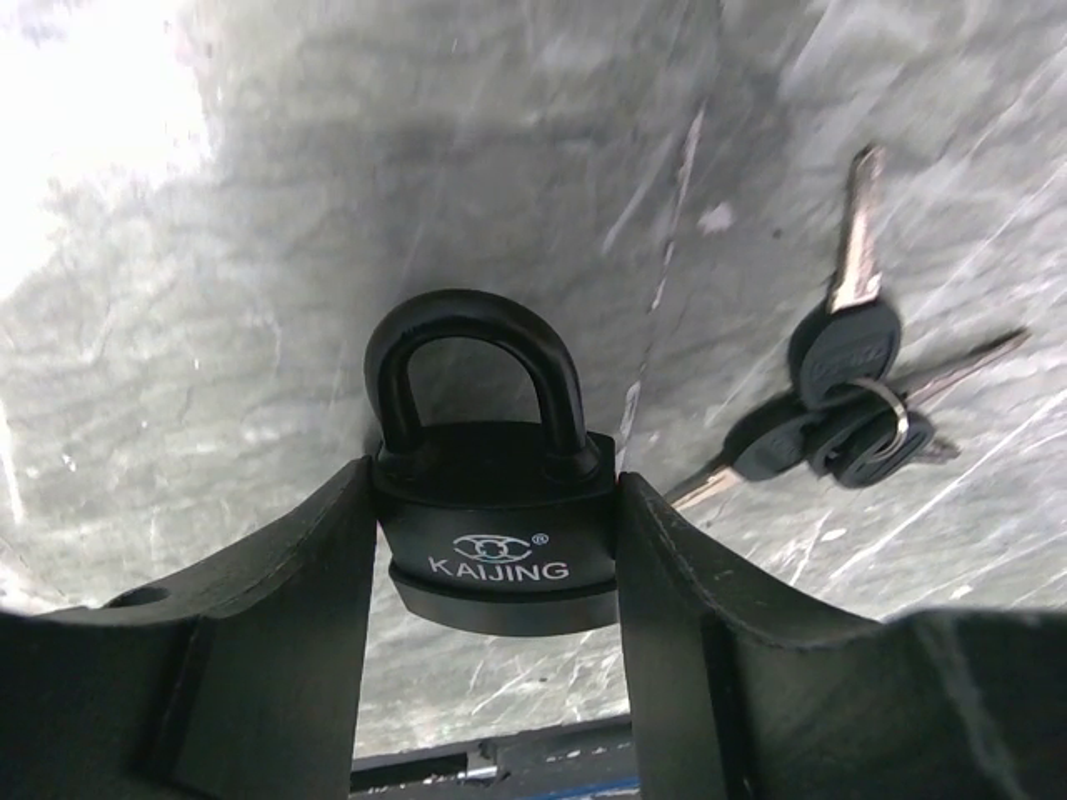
(1) The black padlock — how wide is it in reality, in inches? Leave out the unit.
Solution: 2.0
(2) From where this photo was taken, how far away is the key near (846, 340), in inches? Leave out the unit.
Solution: 5.8
(3) Calculate the distance from the key near (846, 340) to the black padlock near (494, 509). In inches, please. Leave out the unit.
Solution: 3.5
